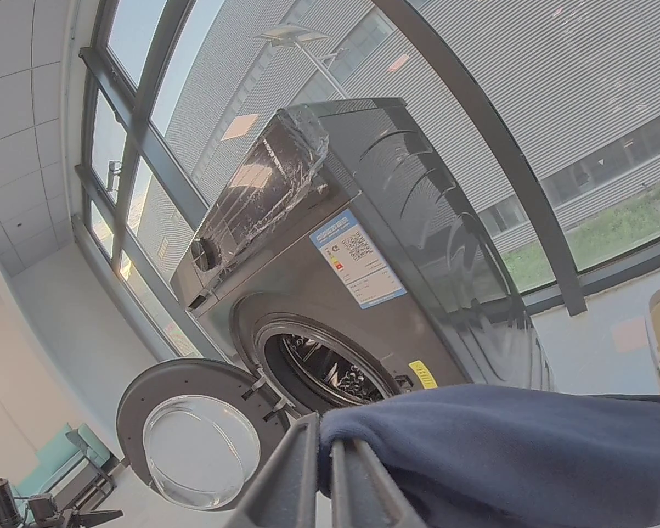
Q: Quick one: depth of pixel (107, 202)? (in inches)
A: 100.7 in
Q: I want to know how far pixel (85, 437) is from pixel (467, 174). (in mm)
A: 4033 mm
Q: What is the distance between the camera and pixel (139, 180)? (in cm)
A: 199.1 cm
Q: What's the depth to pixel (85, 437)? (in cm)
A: 216.2 cm
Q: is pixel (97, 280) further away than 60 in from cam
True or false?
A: true
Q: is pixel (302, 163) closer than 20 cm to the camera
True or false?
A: false
